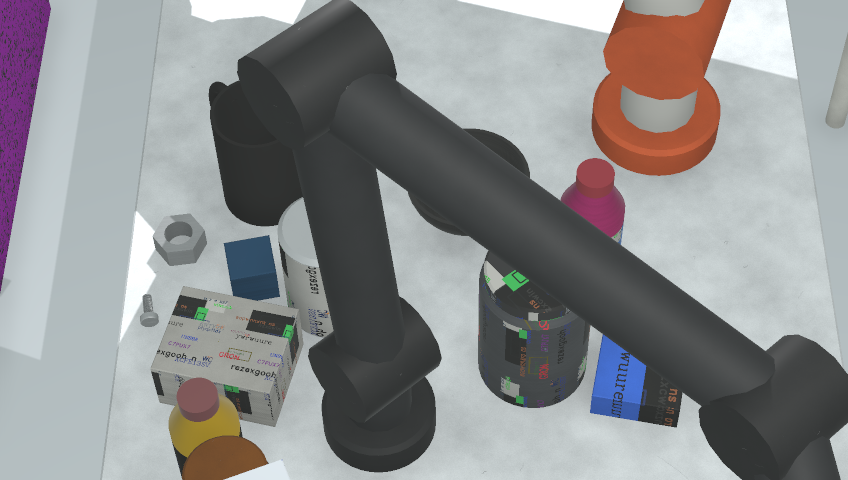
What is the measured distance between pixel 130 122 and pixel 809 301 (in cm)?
133.1

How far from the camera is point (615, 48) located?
57.13 inches

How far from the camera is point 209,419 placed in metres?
1.29

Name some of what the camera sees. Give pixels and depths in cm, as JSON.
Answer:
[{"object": "box", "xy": [230, 351], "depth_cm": 139.2}, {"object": "cube", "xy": [252, 268], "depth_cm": 145.8}]

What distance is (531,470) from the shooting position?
138.6 centimetres

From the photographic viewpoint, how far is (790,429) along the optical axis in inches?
42.69

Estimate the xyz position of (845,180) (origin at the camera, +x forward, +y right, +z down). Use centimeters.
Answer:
(246.9, 58.9, -8.3)

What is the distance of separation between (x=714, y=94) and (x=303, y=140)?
1.912ft

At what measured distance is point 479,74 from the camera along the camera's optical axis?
5.342ft

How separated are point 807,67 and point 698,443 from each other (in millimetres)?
1311

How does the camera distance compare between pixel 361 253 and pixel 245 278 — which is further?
pixel 245 278

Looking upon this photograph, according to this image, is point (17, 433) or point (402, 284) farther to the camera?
point (17, 433)

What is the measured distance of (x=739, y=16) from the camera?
166.5 centimetres

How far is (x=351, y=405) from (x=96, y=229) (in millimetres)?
1203

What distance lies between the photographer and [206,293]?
1425 millimetres

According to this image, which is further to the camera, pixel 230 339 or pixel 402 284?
pixel 402 284

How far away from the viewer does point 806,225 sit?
152.1 centimetres

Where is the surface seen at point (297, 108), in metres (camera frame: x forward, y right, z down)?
(1.070, -0.077, -0.080)
